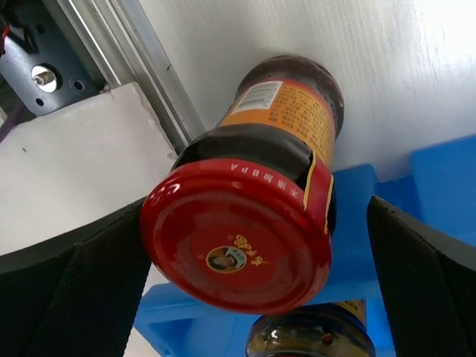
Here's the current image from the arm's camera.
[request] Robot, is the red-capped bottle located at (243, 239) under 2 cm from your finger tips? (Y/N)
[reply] N
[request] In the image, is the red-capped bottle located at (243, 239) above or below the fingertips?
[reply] below
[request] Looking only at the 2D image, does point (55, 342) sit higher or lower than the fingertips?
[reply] lower
